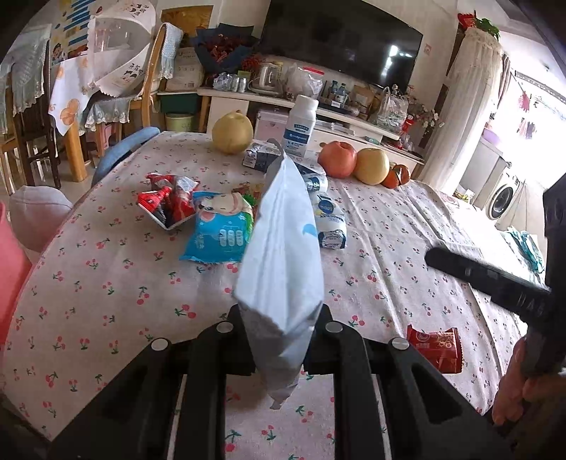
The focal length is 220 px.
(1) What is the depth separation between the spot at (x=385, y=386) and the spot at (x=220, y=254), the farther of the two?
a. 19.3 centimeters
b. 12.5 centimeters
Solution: b
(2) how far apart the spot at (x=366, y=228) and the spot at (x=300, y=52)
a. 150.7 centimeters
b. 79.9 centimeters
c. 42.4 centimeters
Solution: a
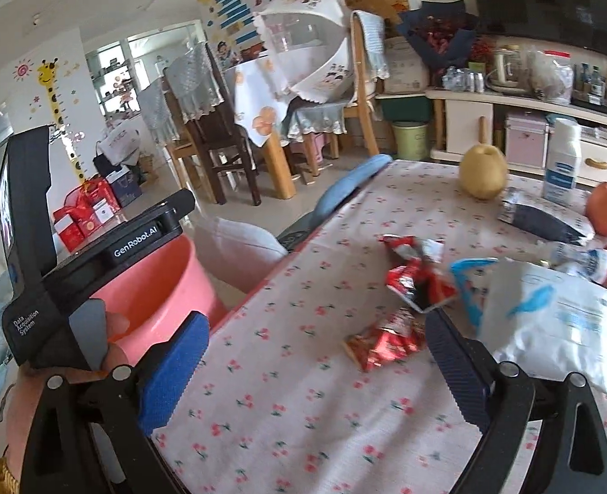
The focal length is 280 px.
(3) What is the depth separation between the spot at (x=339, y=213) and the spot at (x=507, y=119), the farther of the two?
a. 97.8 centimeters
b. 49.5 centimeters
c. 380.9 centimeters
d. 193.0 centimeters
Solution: b
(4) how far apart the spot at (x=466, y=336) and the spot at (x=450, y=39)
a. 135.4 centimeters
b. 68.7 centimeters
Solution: a
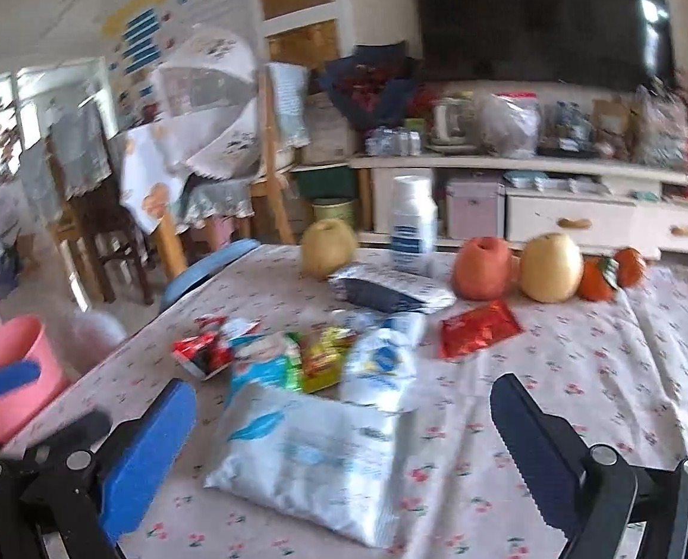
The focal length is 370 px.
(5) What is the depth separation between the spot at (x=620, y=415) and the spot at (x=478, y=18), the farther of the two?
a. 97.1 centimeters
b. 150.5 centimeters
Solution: a
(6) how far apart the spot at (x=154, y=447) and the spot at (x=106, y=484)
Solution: 2.1 centimeters
